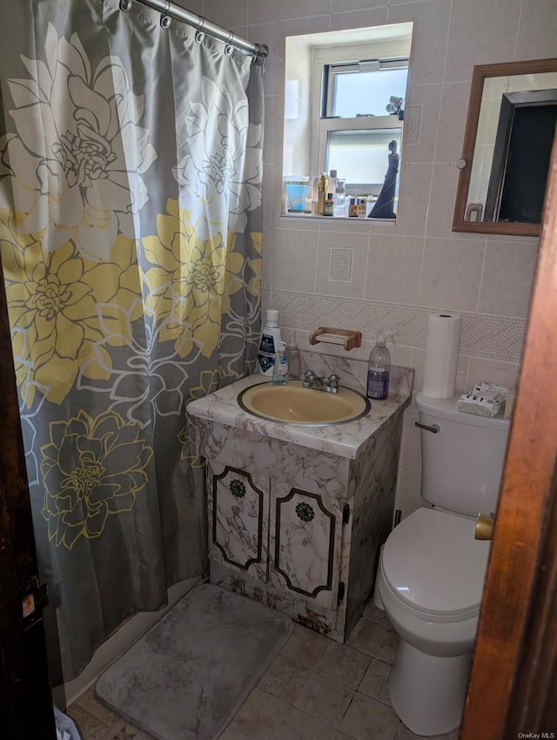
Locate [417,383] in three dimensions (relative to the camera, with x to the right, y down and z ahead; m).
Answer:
(0.50, 0.05, 1.91)

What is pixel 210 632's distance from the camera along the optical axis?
1.87 m

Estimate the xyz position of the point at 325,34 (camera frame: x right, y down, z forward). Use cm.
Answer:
(16, -115, 183)

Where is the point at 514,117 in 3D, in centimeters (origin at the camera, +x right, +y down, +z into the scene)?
(70, -75, 158)

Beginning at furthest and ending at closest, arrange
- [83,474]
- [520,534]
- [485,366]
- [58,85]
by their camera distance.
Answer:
[485,366] > [83,474] > [58,85] > [520,534]

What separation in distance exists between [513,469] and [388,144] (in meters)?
1.78

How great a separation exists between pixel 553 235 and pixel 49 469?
52.5 inches

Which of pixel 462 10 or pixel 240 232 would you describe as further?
pixel 240 232

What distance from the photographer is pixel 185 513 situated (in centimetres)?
192

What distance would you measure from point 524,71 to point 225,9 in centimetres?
111

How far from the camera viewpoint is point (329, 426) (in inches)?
64.8

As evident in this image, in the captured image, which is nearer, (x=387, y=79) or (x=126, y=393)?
(x=126, y=393)

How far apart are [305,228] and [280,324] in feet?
1.27

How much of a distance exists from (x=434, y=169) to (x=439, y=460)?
948 millimetres

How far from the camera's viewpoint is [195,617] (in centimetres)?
194

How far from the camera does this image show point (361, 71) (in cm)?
197

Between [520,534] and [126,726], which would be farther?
[126,726]

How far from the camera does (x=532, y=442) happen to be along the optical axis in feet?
1.39

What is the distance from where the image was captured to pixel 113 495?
1.60 meters

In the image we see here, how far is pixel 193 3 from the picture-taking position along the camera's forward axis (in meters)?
2.02

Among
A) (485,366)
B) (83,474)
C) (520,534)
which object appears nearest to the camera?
(520,534)

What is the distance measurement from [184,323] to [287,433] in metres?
0.51

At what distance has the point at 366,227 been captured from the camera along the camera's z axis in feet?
6.17
